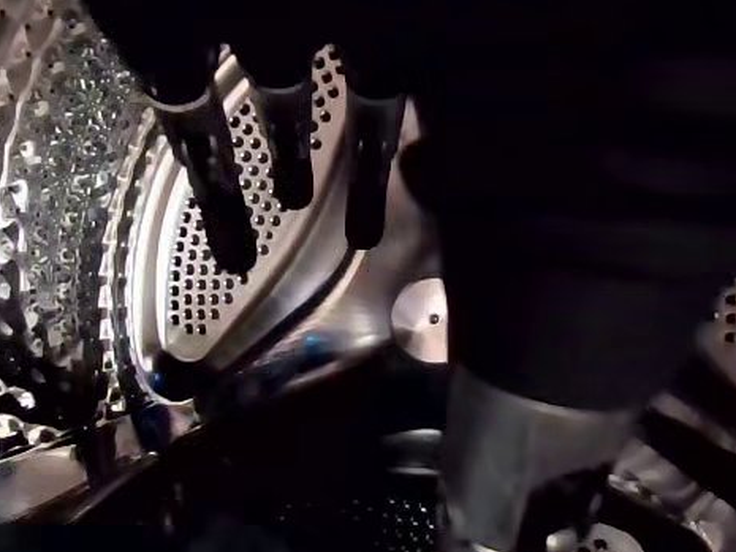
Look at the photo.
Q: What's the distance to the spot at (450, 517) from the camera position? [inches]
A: approximately 3.5 inches
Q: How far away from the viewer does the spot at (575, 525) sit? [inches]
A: approximately 3.3 inches
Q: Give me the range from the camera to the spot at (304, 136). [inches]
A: approximately 5.4 inches
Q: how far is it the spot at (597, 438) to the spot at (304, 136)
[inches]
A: approximately 4.2 inches
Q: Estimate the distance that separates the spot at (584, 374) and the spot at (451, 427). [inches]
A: approximately 1.0 inches
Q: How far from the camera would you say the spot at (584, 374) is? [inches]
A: approximately 2.4 inches
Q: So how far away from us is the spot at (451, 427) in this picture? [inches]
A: approximately 3.0 inches
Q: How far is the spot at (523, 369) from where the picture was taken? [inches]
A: approximately 2.5 inches
